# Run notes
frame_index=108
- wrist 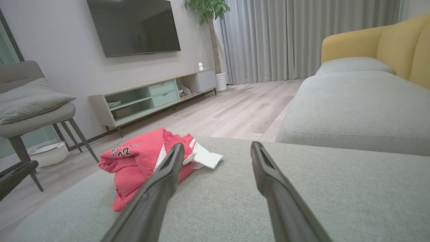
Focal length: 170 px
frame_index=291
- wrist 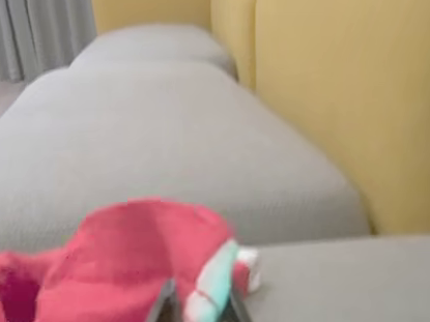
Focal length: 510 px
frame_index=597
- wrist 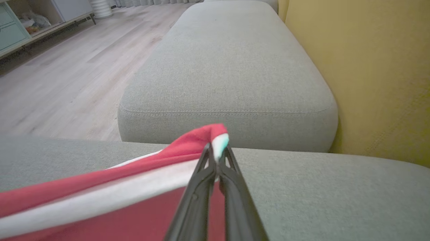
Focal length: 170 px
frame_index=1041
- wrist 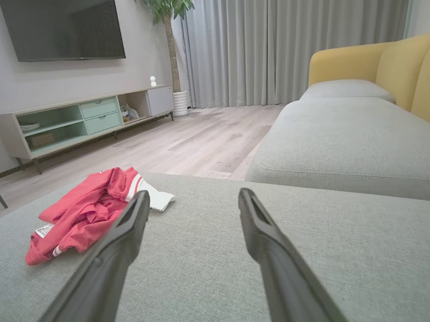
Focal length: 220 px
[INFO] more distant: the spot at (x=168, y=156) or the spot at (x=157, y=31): the spot at (x=157, y=31)
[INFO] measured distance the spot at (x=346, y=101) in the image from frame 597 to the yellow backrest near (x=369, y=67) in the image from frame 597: 8.5 centimeters
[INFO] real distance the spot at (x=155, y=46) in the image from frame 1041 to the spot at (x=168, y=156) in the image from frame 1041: 221.7 centimeters
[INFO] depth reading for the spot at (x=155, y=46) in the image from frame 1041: 319.9 centimeters
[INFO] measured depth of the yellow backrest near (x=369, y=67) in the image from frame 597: 31.8 centimeters
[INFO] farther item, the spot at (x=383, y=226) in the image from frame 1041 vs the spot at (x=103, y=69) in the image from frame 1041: the spot at (x=103, y=69) in the image from frame 1041
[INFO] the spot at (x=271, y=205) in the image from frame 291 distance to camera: 59.6 centimeters
